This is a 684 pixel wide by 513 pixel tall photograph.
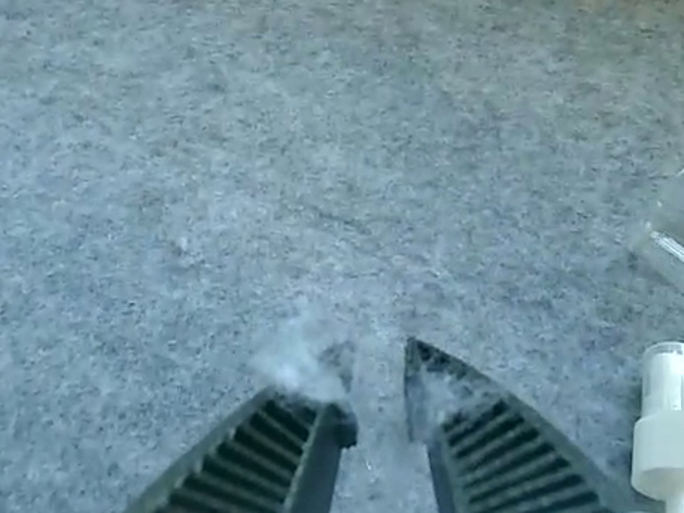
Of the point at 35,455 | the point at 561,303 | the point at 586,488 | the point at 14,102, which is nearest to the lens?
the point at 586,488

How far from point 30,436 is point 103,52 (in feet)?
0.570

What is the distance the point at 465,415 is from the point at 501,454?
0.011m

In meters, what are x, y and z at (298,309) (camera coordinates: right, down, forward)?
(-0.014, 0.017, 0.219)

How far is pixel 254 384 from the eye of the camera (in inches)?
8.06

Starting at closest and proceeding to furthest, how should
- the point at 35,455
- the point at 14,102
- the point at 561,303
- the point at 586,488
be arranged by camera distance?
the point at 586,488
the point at 35,455
the point at 561,303
the point at 14,102

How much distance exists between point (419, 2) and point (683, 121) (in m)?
0.133

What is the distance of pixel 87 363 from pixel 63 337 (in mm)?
13

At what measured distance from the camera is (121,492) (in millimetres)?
188

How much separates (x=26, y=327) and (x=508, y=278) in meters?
0.155

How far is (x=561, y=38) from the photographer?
29.9 cm

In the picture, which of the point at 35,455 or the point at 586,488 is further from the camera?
the point at 35,455

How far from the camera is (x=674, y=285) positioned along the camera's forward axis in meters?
0.219

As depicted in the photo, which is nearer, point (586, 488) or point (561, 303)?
point (586, 488)

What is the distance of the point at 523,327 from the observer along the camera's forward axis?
0.695 ft

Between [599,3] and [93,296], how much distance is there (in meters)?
0.259

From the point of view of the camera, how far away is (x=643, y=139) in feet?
0.851

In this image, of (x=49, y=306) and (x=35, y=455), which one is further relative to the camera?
(x=49, y=306)

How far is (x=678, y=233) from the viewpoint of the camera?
0.759 ft

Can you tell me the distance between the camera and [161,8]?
320 millimetres

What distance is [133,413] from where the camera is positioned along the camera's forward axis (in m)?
0.201

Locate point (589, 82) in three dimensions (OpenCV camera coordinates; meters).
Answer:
(0.106, -0.074, 0.281)

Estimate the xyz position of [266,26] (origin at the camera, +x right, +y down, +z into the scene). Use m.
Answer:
(-0.034, -0.105, 0.311)
